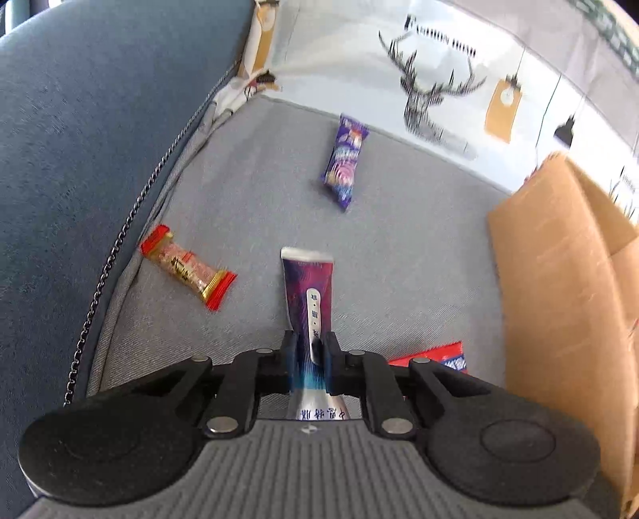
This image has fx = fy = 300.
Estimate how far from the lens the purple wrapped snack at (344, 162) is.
25.9 cm
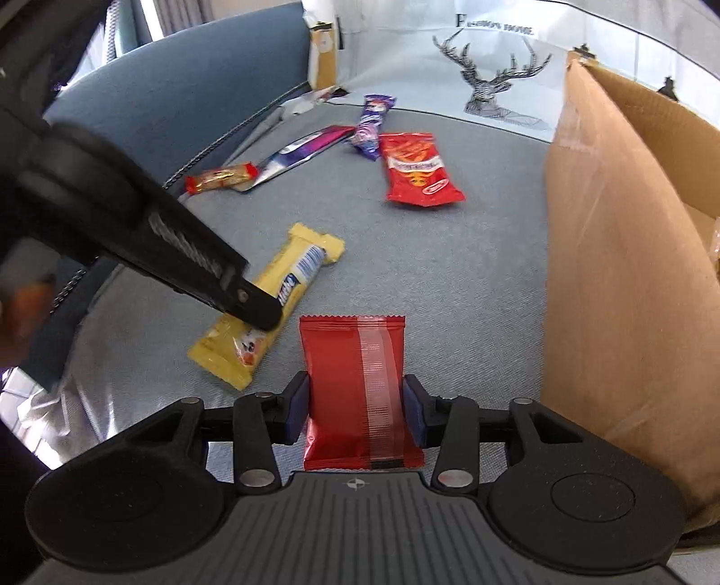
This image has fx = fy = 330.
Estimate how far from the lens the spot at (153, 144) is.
23.3 cm
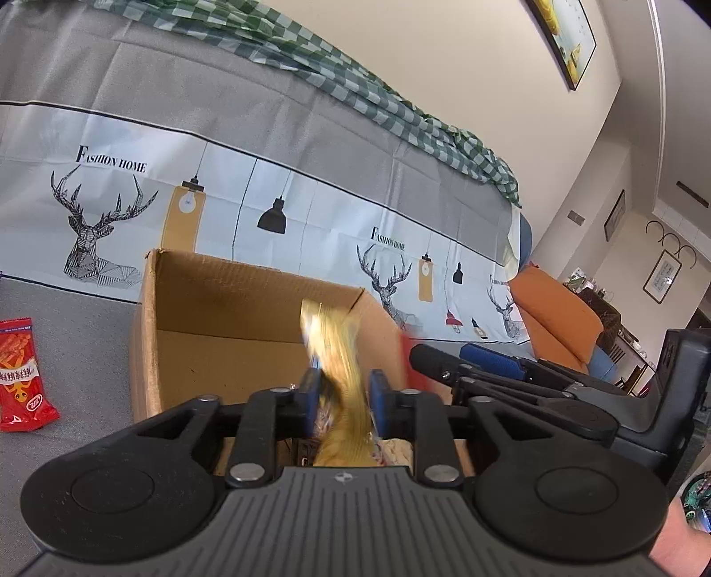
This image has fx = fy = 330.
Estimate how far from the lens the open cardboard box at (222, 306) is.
35.2 cm
